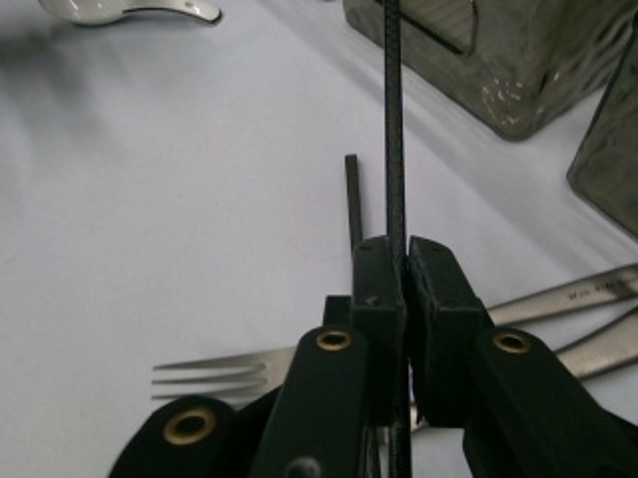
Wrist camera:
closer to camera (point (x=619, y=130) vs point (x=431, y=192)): Point (x=619, y=130)
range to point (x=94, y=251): 8.8 inches
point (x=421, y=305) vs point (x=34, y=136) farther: Point (x=34, y=136)
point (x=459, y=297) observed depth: 2.9 inches
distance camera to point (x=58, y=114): 11.4 inches
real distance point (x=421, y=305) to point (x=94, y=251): 7.7 inches
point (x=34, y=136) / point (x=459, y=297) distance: 11.8 inches
